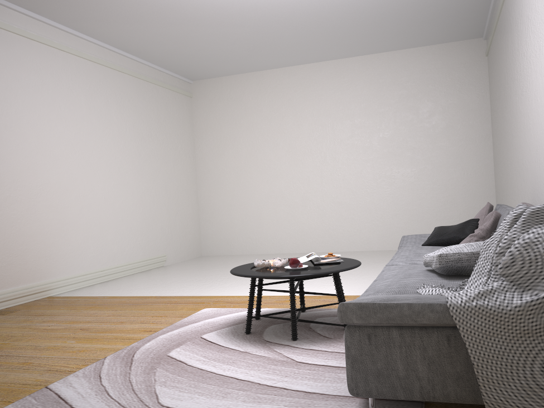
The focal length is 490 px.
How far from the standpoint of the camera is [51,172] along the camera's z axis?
5.84 m

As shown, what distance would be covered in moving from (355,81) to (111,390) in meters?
6.70

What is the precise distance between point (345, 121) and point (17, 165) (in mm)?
4935

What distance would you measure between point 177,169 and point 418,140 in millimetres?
4040

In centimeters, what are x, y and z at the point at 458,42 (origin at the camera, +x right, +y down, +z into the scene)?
(289, -250, 758)

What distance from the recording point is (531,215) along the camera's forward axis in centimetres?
196

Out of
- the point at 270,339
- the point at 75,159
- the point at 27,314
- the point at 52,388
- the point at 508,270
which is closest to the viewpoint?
the point at 508,270

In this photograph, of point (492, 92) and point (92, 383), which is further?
point (492, 92)

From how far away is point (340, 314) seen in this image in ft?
6.39

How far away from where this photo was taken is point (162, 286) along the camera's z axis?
19.5 ft

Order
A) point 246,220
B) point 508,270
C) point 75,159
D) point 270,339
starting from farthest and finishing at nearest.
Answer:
point 246,220
point 75,159
point 270,339
point 508,270

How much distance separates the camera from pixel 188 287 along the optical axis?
5.69m

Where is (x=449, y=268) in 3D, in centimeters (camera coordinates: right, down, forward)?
(93, 34, 256)

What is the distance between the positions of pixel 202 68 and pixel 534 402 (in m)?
7.57

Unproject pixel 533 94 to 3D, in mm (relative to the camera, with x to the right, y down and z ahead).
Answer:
(2123, -894, 3947)

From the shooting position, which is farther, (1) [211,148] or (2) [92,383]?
(1) [211,148]

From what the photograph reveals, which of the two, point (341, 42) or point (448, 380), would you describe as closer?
point (448, 380)

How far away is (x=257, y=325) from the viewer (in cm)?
364

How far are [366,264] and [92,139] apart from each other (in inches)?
156

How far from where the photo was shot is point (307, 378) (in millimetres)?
2484

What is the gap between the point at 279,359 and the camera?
9.27 feet

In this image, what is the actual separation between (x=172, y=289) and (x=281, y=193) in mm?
3438

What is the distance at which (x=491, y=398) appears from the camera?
173 centimetres
